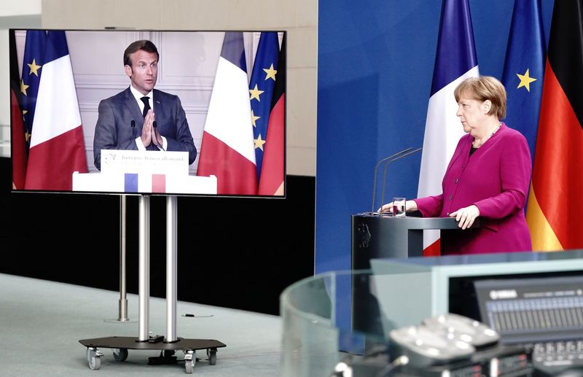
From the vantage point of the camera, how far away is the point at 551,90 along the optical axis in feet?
27.1

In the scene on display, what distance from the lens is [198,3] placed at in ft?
43.6

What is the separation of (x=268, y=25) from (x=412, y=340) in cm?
964

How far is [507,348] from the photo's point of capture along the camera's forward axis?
123 inches

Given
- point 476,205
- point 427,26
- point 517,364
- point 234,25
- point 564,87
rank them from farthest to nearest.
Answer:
point 234,25
point 427,26
point 564,87
point 476,205
point 517,364

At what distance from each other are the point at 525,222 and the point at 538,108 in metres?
1.95

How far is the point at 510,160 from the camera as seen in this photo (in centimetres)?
657

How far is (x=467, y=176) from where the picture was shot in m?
6.80

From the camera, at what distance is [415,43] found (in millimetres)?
10445

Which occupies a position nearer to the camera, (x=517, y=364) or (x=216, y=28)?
(x=517, y=364)

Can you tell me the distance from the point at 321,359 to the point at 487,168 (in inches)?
134

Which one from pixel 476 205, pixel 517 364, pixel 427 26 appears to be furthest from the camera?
pixel 427 26

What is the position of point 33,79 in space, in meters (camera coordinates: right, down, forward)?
(-1.32, -0.56, 9.38)

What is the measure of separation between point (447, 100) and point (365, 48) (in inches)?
77.1

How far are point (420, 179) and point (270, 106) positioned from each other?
2.77 ft

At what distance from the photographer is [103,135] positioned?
9.28m

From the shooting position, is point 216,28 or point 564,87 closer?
point 564,87

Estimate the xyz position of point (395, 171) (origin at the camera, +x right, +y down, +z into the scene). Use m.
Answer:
(0.60, -0.10, 10.55)

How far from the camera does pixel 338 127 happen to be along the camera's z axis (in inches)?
443

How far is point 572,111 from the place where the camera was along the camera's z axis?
8.16 m

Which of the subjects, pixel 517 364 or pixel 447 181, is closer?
pixel 517 364

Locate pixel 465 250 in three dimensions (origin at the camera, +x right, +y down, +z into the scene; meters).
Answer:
(0.63, 0.23, 6.69)

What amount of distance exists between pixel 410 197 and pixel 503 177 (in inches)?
151
